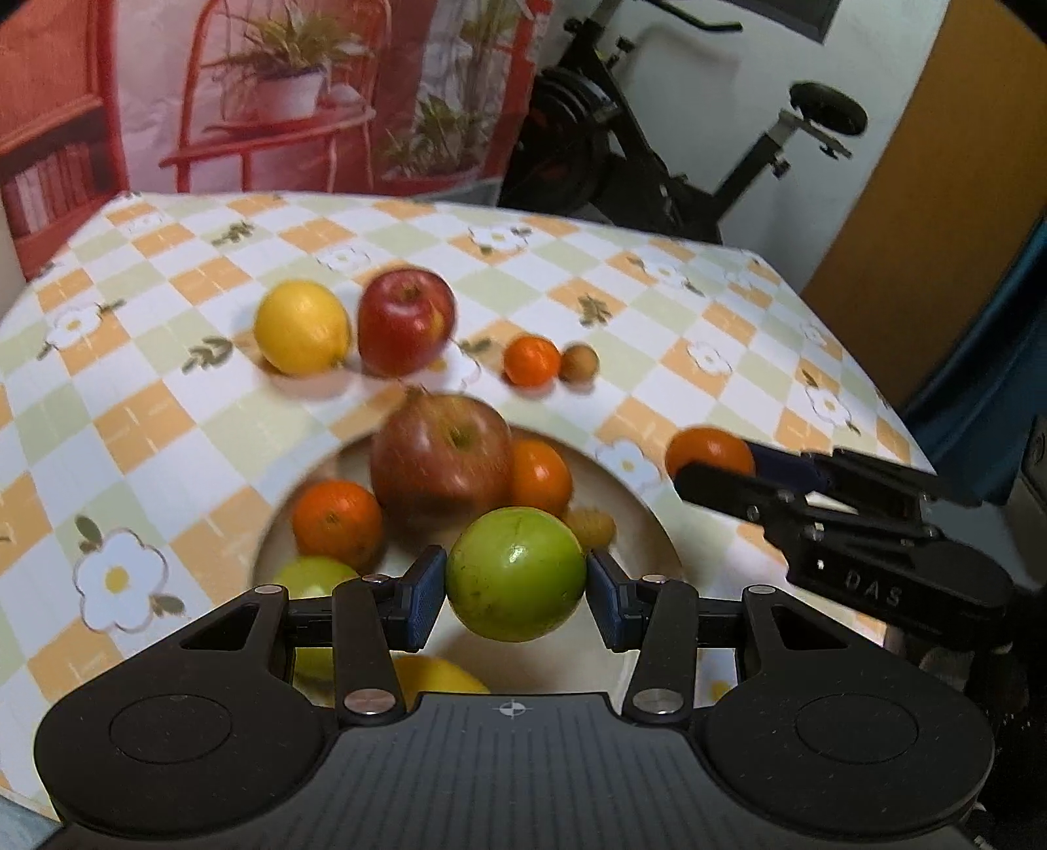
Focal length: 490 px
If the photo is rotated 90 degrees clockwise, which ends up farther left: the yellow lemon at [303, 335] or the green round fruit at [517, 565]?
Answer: the green round fruit
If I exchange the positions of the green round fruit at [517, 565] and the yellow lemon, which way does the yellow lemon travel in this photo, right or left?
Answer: right
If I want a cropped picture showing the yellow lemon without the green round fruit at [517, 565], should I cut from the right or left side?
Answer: right
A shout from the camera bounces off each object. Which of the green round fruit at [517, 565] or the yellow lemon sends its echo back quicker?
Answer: the green round fruit
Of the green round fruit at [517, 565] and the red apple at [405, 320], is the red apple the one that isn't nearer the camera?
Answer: yes
